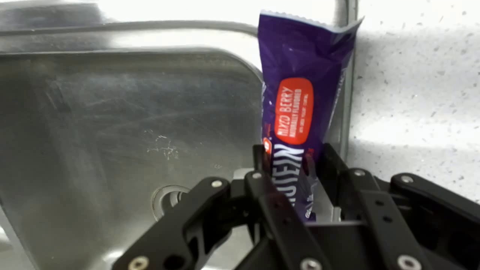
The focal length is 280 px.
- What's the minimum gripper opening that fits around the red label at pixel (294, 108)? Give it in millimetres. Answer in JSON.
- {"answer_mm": 18}
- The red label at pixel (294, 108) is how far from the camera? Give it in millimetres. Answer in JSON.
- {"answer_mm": 138}
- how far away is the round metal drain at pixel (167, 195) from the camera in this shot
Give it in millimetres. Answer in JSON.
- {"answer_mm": 454}
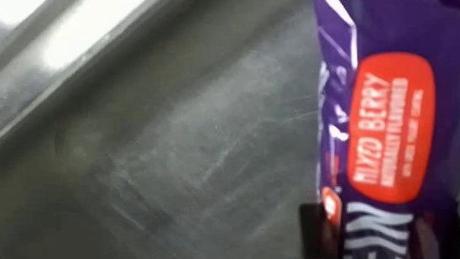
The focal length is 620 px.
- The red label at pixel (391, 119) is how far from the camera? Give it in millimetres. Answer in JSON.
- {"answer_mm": 137}
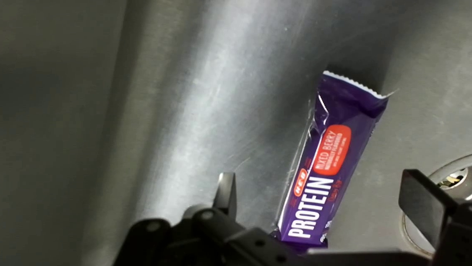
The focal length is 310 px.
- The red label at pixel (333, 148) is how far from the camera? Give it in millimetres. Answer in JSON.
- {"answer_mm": 192}
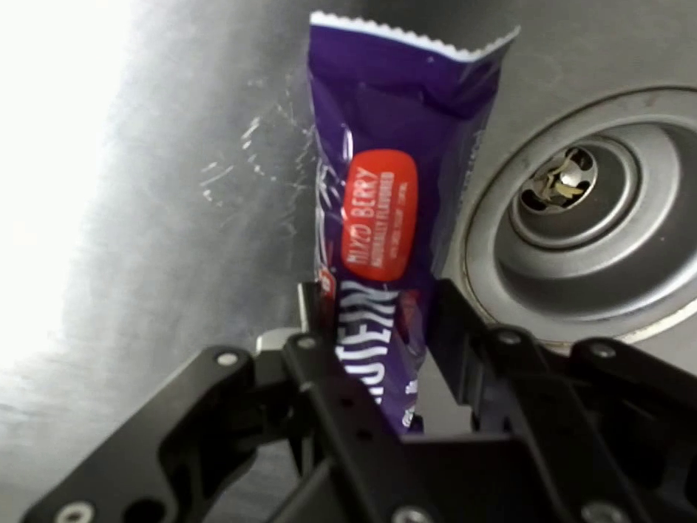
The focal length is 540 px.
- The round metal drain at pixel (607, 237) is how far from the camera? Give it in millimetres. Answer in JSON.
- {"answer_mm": 233}
